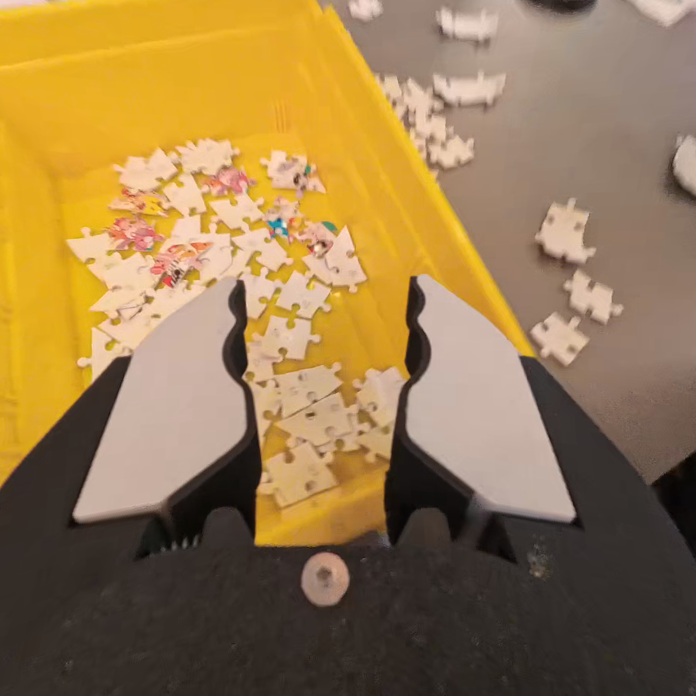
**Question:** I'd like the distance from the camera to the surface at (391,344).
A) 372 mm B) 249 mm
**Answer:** B

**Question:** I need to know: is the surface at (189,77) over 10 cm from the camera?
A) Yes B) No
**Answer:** A

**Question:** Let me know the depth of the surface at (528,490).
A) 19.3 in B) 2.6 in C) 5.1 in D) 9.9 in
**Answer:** B

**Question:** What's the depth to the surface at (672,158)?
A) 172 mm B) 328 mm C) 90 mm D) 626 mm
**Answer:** B

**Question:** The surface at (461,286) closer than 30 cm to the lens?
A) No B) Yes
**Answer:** B

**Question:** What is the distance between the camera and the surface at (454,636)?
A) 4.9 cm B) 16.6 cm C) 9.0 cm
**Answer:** A

